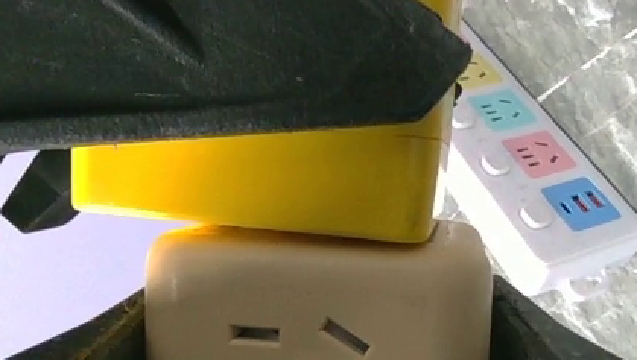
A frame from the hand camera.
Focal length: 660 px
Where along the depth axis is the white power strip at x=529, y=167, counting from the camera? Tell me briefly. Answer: Its depth is about 0.373 meters.
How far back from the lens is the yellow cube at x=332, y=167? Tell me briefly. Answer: It's 0.100 meters away.
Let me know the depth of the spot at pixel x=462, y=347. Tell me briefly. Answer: That's 0.099 meters.
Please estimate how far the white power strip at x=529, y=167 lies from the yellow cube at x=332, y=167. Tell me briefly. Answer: approx 0.299 meters
